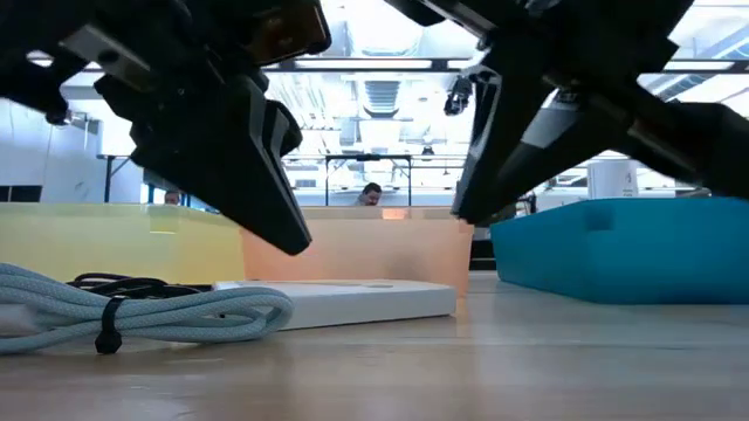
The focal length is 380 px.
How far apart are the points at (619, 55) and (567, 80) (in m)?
0.02
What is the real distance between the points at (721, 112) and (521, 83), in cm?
8.0
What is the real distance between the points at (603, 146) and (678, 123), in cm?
3.6
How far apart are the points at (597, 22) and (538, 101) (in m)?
0.03
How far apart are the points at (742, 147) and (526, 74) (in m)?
0.09
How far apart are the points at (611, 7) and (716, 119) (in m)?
0.06
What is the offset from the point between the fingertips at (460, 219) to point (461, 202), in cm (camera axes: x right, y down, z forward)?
-0.2, -0.8, -1.2
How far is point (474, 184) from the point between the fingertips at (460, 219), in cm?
2.5
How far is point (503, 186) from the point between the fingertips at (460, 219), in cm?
3.0
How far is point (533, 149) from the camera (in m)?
0.17
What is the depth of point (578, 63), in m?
0.16
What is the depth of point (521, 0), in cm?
18.1
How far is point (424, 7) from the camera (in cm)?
18.8
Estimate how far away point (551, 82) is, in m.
0.23
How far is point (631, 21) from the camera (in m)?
0.14
